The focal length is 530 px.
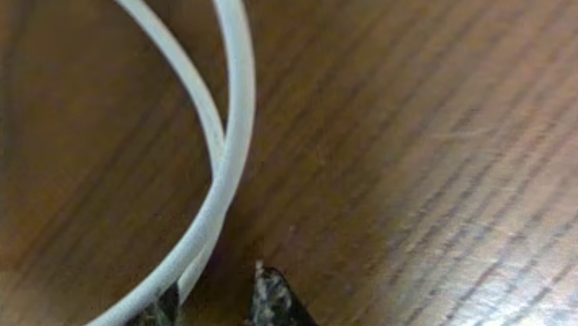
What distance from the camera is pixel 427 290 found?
3.89 inches

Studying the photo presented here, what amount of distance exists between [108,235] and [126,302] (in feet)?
0.043

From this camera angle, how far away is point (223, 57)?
0.297 ft

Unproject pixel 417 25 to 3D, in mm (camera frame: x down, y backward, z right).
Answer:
(-23, -91, 21)

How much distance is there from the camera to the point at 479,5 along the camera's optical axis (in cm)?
9.0

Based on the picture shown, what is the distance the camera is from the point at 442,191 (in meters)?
0.096

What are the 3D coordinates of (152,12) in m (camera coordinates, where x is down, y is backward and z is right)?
(-0.026, -0.089, -0.024)

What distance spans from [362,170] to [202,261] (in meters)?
0.033

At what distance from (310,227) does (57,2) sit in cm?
6.1

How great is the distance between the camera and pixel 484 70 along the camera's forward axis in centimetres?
9.2

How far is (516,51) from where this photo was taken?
9.1 centimetres

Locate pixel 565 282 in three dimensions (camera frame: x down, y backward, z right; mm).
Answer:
(20, -98, 46)

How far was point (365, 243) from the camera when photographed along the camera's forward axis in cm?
9.7

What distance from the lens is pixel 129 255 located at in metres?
0.098

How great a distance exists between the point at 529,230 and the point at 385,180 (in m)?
0.025

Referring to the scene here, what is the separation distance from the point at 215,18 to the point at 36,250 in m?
0.057

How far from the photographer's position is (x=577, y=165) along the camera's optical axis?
3.71 inches
